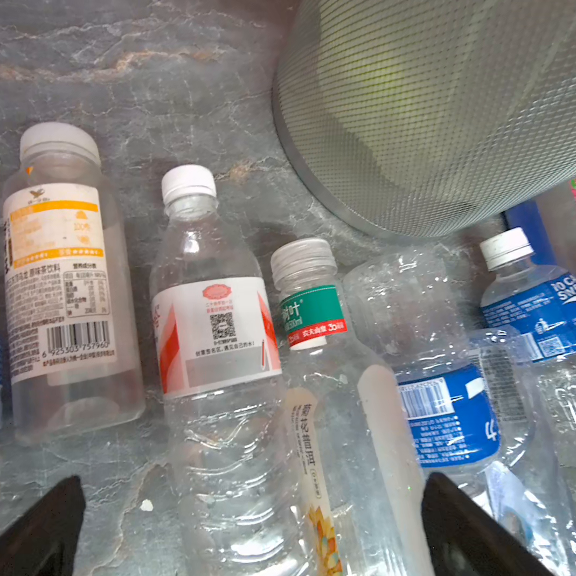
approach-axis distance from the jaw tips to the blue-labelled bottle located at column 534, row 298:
16.7 centimetres
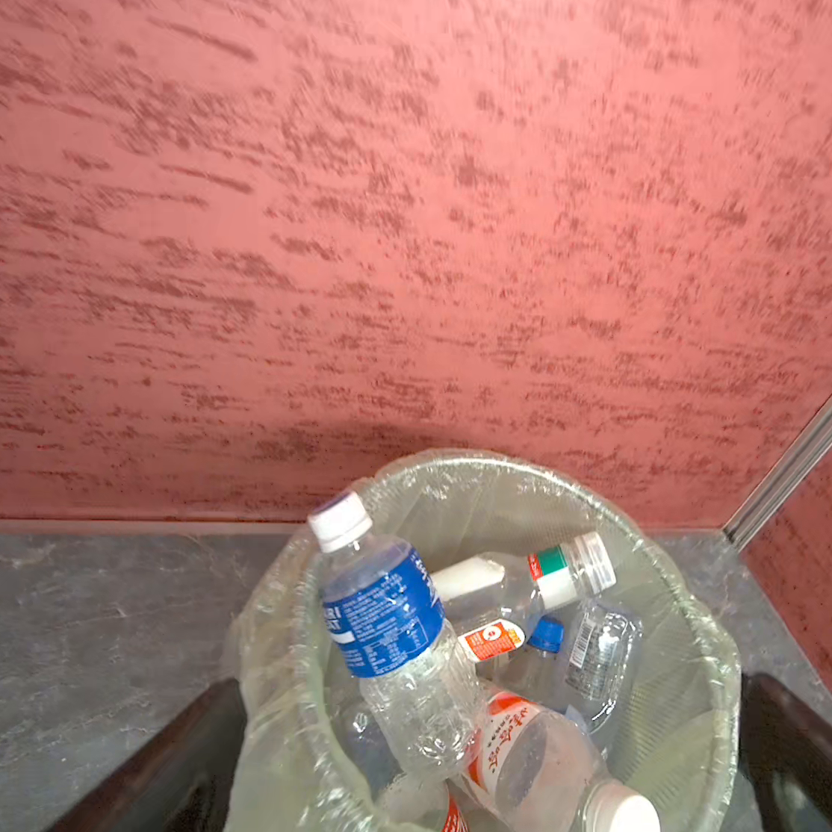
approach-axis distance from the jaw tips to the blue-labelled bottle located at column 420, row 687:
12.5 centimetres
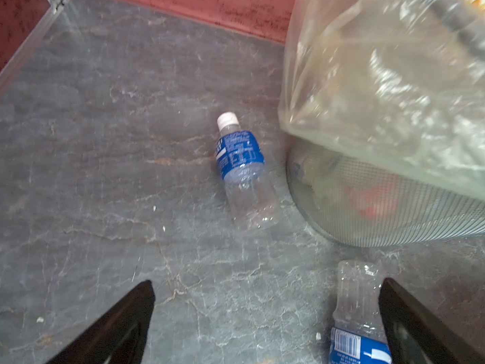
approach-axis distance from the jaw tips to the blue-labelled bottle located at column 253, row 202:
21.4 centimetres
